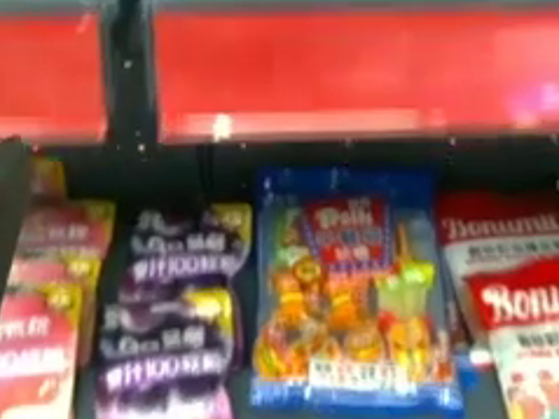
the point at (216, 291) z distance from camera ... 0.644 m
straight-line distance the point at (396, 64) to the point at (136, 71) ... 0.087 m
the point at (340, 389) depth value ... 0.575 m
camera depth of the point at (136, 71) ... 0.259 m
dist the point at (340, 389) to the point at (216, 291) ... 0.137 m
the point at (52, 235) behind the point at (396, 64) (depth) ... 0.425 m
